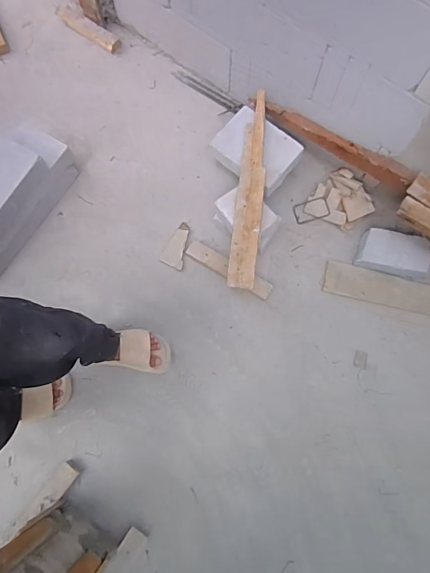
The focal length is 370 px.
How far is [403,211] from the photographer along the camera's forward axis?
43.15 inches

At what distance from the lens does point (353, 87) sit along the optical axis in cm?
110.2

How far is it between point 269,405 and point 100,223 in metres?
0.871

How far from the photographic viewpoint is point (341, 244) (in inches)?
52.25

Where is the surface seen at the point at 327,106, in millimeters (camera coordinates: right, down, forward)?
(364, -584, 1212)

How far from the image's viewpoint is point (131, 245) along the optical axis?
1.353 meters

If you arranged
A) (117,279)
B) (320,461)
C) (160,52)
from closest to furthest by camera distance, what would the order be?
(320,461) → (117,279) → (160,52)

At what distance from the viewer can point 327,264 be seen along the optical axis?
1318mm

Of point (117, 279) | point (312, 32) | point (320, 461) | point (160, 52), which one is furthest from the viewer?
point (160, 52)

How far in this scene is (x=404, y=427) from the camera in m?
1.210

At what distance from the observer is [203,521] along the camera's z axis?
1125mm

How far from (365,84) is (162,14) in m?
0.849

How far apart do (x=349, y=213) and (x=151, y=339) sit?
2.694 ft

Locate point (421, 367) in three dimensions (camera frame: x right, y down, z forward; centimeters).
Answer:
(68.3, 26.8, 123.8)

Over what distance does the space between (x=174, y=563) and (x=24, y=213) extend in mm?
1196

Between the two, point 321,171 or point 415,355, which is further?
point 321,171

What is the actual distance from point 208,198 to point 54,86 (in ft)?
2.868

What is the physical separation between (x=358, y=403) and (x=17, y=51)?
1.982m

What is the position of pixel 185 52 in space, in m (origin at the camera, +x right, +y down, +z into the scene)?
(-0.119, -0.930, 1.487)

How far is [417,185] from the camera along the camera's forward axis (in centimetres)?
108.8

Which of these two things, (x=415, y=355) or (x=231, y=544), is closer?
(x=231, y=544)

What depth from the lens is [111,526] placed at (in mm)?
1091
